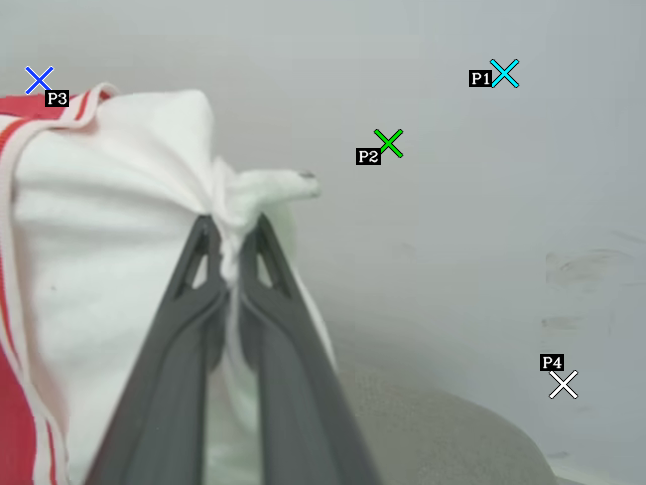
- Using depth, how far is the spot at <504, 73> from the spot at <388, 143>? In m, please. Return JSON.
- {"estimate_m": 0.130}
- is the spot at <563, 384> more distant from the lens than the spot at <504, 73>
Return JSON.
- {"estimate": true}
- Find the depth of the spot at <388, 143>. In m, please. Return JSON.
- {"estimate_m": 0.553}
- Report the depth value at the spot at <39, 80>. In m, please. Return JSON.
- {"estimate_m": 0.517}
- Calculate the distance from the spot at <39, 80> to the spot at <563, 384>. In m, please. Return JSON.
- {"estimate_m": 0.831}
